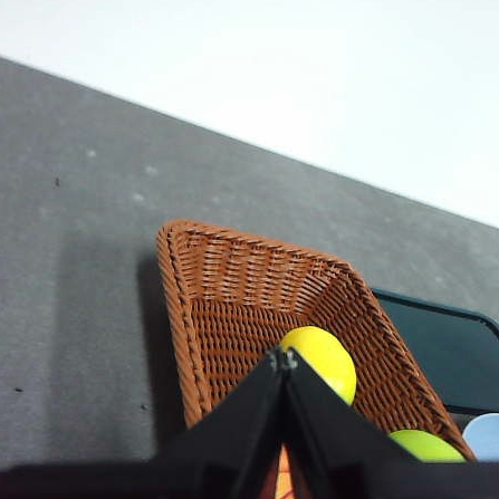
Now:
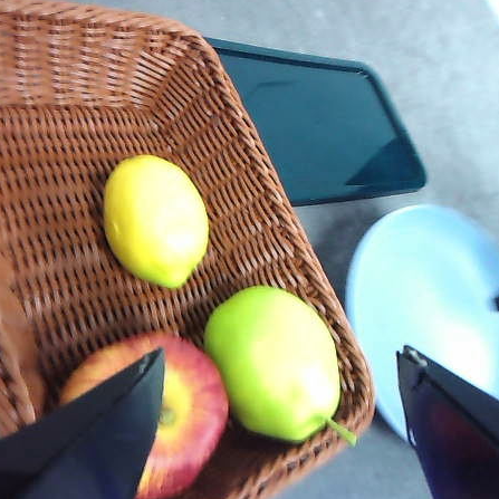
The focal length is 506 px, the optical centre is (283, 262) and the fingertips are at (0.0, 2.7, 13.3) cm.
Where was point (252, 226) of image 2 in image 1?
[392, 398]
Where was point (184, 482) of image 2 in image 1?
out of view
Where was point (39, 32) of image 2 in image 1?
[244, 253]
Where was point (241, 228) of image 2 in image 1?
[382, 400]
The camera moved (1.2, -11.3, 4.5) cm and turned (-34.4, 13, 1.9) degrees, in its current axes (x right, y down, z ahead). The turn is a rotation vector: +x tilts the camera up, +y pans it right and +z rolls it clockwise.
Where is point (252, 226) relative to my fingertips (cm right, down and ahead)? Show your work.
Match in image 1: (392, 398)
Lens distortion: small
Corrected for the turn = (392, 398) rotated by (34.4, -13, -1.9) degrees = (273, 82)
Shift in y = 82 - 226 = -144 px
Pixels from centre = 82 - 262 = -180 px
Depth = (focal length × move down - pixels from centre × move ahead) / shift = (506 × (-11.3) - (-180) × 4.5) / (-144) = (-5717.8 - (-810)) / (-144) = -4907.8 / (-144) = 34.1 cm
Right of the camera = (x - centre x) × depth / focal length = (252 - 283) × 34.1 / 506 = -2.1 cm
Down from the camera = (y - centre y) × depth / focal length = (226 - 262) × 34.1 / 506 = -2.4 cm
Offset = (right, down, depth) - fingertips = (-2.1, -2.4, 34.1) - (0.0, 2.7, 13.3) = (-2.1, -5.1, 20.8) cm
If I closed now, would that point be between the fingertips? no
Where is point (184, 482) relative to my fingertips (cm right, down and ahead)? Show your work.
Match in image 1: out of view, so can't triangulate
Depth by eye ≈ 22.0 cm
Right of the camera = (x - centre x) × depth / focal length = (184 - 283) × 22.0 / 506 = -4.3 cm
Down from the camera = (y - centre y) × depth / focal length = (482 - 262) × 22.0 / 506 = 9.6 cm
Offset = (right, down, depth) - fingertips = (-4.3, 9.6, 22.0) - (0.0, 2.7, 13.3) = (-4.3, 6.9, 8.7) cm
If I closed now, would that point be between the fingertips? no
